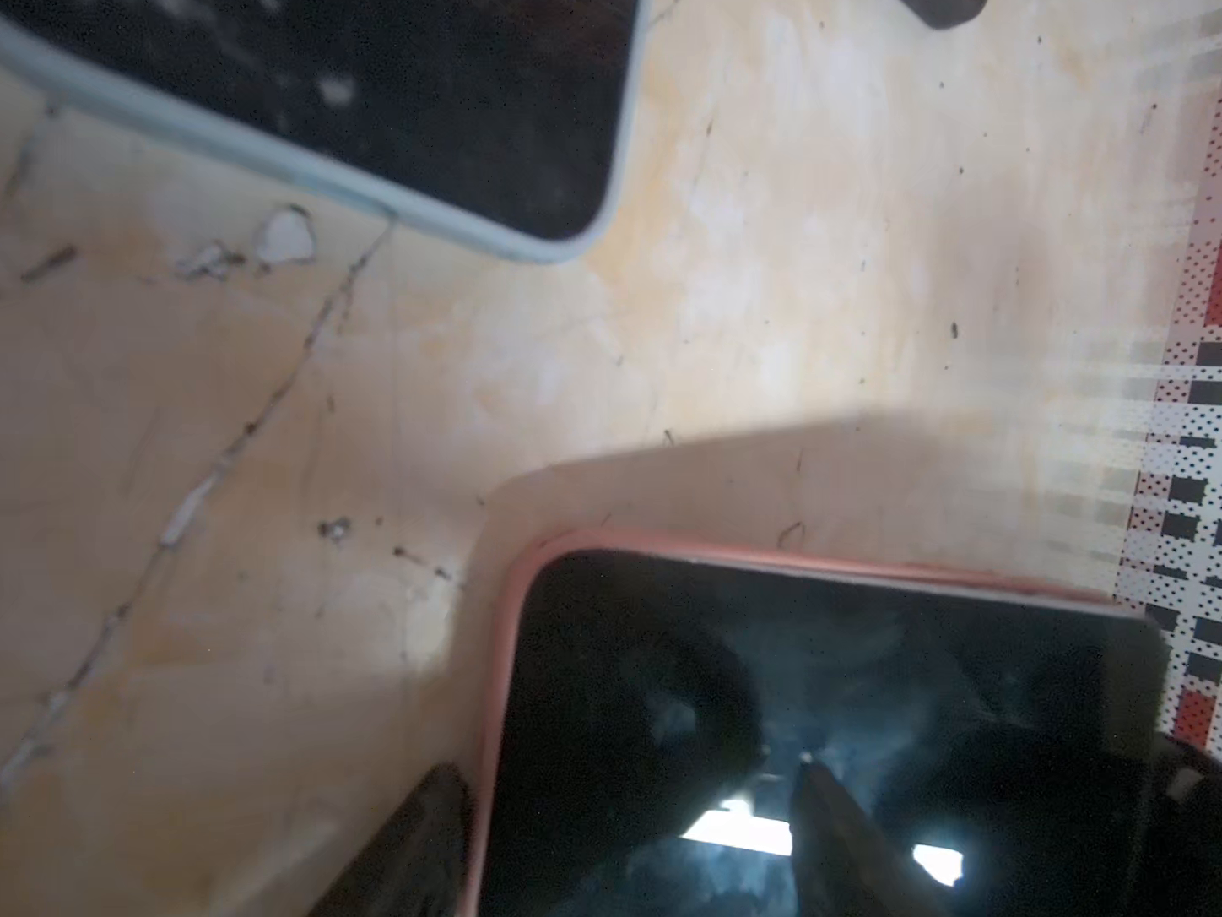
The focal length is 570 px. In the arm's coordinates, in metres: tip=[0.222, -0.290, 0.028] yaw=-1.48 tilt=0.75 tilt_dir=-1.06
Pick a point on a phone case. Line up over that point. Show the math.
Phone case: at (490, 720)
Spot straight below the gripper: (605, 790)
Gap right in the image ≈ -0.016 m
Gap up in the image ≈ 0.013 m
Image right, in the arm's axes = (cos(yaw), sin(yaw)) = (cos(-1.48), sin(-1.48)) = (0.091, -0.996)
Image up, in the arm's axes = (-sin(yaw), cos(yaw)) = (0.996, 0.091)
Move = gap right · image right + gap up · image up = -0.016 · (0.091, -0.996) + 0.013 · (0.996, 0.091) = (0.011, 0.017) m
Goal = tip + move = (0.222, -0.290) + (0.011, 0.017) = (0.233, -0.273) m
Length of the move = √(0.011² + 0.017²) = 0.02025 m
Lined up before the move (within 0.02 m)? 0.02025 ≥ 0.02, so no
